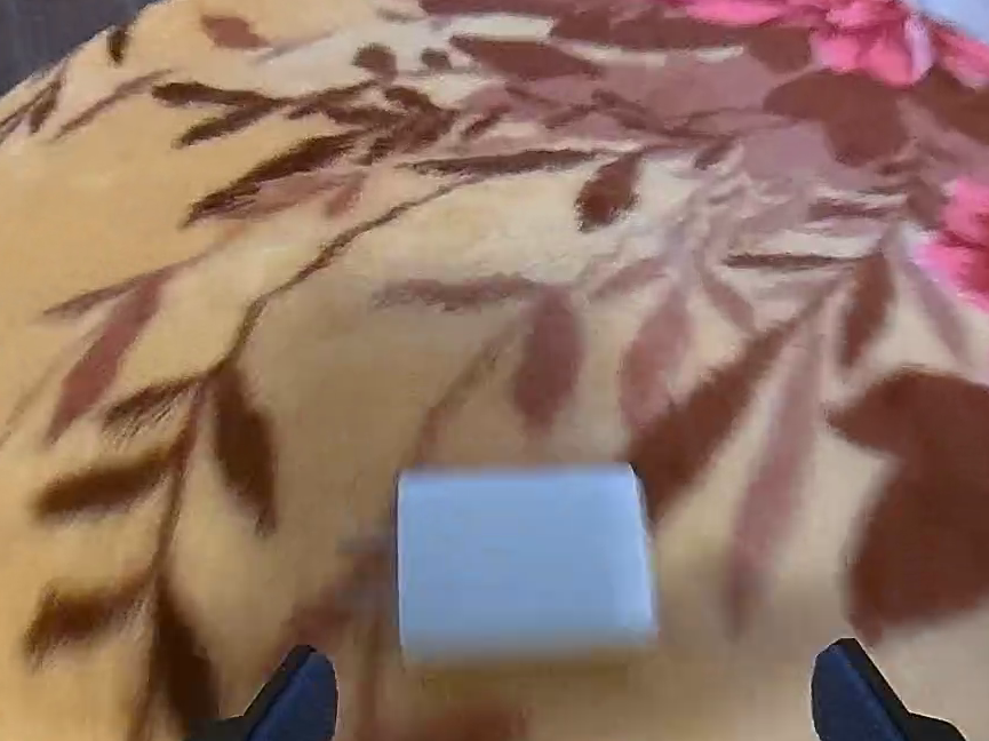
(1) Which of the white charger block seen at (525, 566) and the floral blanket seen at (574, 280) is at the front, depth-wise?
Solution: the white charger block
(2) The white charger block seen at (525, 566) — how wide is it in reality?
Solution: 52 millimetres
